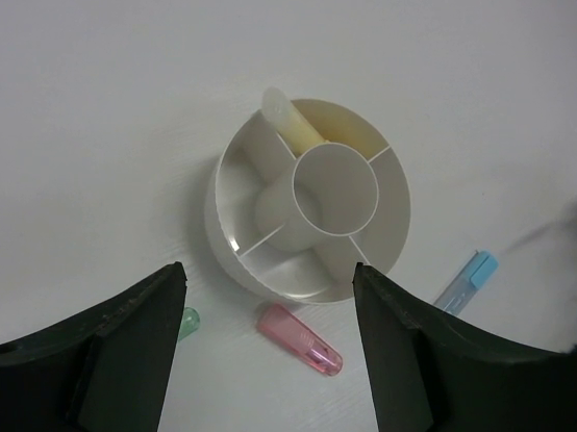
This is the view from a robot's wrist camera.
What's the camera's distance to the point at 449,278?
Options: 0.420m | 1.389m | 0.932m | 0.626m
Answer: 0.420m
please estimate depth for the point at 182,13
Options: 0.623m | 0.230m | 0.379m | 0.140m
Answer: 0.379m
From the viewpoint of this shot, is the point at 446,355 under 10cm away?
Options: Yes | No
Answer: Yes
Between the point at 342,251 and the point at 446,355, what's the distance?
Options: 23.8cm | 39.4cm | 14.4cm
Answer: 23.8cm
